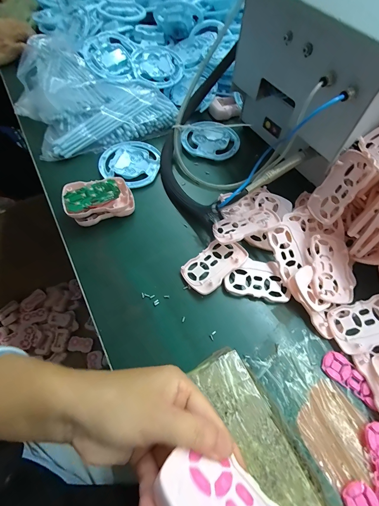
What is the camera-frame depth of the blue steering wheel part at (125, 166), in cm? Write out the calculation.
Edge pixels: (98, 165), (160, 165)
Real size across the line of sight ≈ 10.7 cm
Size in the image = 160 − 98 = 62 px
Focal length ≈ 260 px
Depth = focal length × real size / size in the image = 260 × 10.7 / 62 = 44.9 cm
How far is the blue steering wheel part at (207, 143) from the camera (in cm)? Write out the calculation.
Edge pixels: (180, 134), (240, 146)
Real size across the line of sight ≈ 11.1 cm
Size in the image = √((240 − 180)² + (146 − 134)²) = 61 px
Depth = focal length × real size / size in the image = 260 × 11.1 / 61 = 47.3 cm
